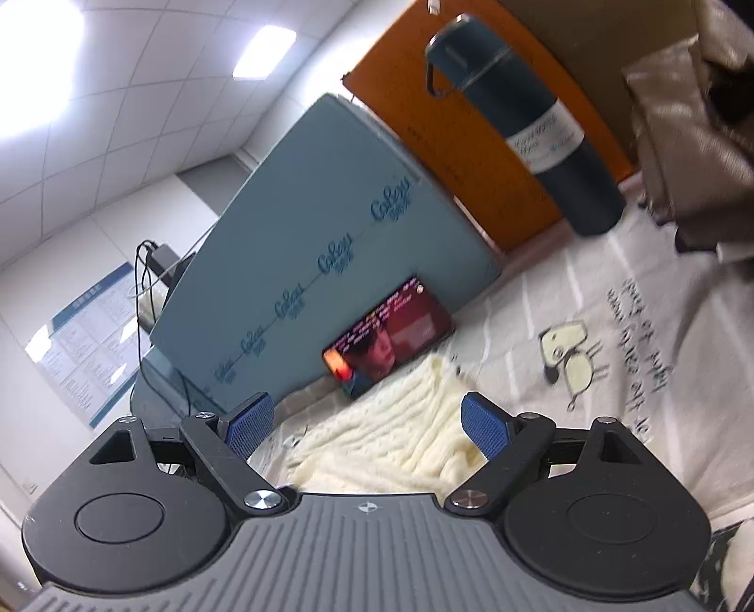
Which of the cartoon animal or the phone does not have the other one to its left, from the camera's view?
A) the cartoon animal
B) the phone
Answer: B
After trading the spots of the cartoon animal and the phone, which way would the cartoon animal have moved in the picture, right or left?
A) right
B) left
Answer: B
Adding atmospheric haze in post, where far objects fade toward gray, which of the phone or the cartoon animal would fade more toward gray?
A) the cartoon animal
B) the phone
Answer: B
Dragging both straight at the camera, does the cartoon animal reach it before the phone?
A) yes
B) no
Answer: A
